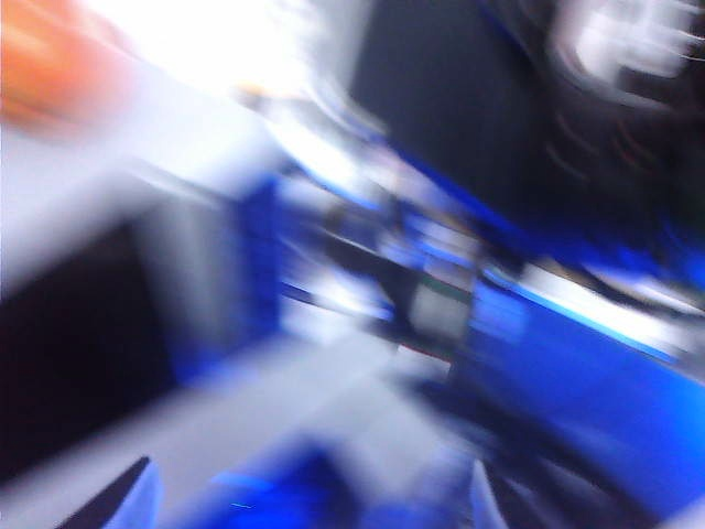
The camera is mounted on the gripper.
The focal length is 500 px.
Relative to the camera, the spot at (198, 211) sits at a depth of 243 mm.
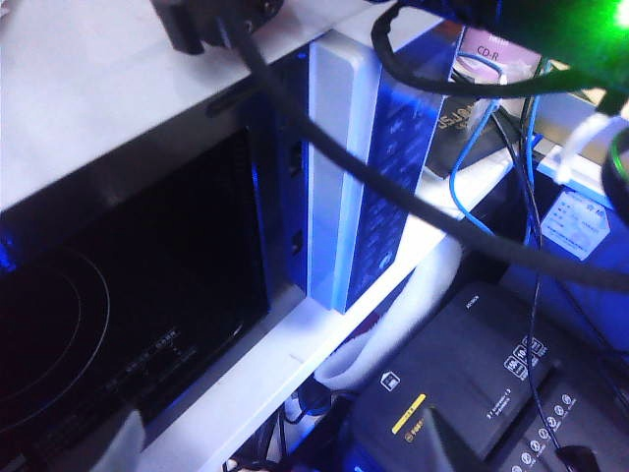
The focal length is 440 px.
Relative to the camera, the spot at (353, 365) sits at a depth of 594 mm.
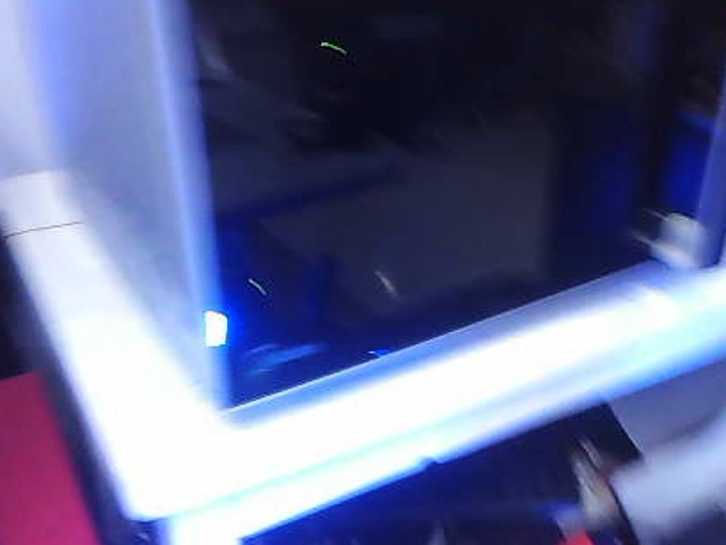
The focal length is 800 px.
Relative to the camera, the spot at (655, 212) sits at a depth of 564 mm.
